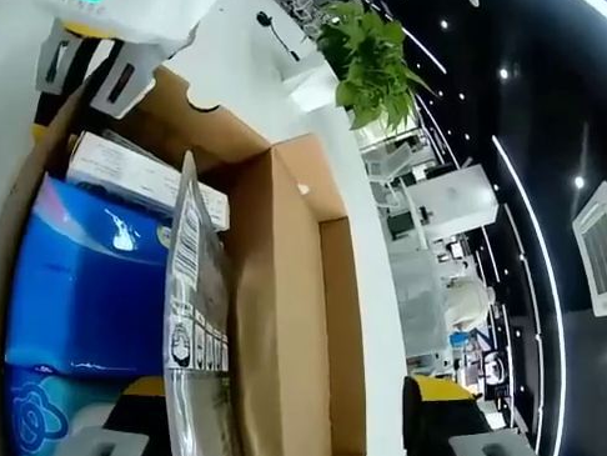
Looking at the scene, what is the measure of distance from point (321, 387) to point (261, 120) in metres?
0.41

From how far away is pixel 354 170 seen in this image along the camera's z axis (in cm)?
87.0

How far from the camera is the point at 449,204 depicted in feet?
14.68

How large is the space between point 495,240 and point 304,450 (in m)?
5.70

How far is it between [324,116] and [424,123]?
554.2cm

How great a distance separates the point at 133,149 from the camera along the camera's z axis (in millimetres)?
163

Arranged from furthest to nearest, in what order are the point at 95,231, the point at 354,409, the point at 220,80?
the point at 220,80, the point at 354,409, the point at 95,231

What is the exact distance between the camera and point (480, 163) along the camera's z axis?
4343mm

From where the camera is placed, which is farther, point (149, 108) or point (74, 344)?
point (149, 108)

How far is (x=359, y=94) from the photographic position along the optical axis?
1.778ft

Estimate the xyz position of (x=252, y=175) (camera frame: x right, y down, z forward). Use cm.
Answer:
(-4.1, -4.4, 21.1)

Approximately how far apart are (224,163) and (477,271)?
18.769ft

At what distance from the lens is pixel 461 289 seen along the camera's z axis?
1.91 metres

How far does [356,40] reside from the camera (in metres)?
0.44

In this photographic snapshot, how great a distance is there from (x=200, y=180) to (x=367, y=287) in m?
0.48

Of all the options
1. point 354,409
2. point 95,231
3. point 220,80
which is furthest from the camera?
point 220,80

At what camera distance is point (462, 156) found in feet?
15.29

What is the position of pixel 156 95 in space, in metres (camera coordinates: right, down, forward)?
(-0.100, -0.098, 0.149)

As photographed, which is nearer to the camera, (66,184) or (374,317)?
(66,184)

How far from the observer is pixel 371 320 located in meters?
0.56

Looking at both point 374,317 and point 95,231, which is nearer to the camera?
point 95,231

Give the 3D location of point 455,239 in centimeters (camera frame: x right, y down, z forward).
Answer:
(308.1, 14.3, 472.8)

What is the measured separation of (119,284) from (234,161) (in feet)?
0.48
